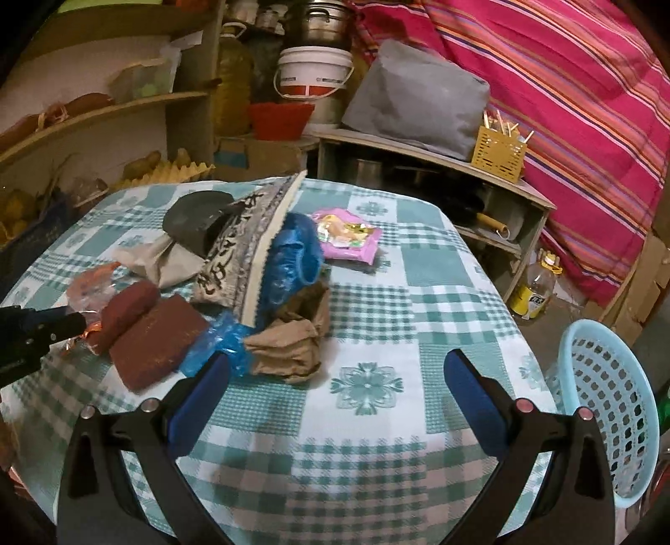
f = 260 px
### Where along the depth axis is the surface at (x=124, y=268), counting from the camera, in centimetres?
~23.1 centimetres

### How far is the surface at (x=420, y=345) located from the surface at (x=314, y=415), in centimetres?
~10.2 centimetres

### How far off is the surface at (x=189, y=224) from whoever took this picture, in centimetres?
~22.2 centimetres

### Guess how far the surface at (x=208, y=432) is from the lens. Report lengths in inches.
~4.8 inches

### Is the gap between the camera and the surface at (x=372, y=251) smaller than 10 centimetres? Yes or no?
no

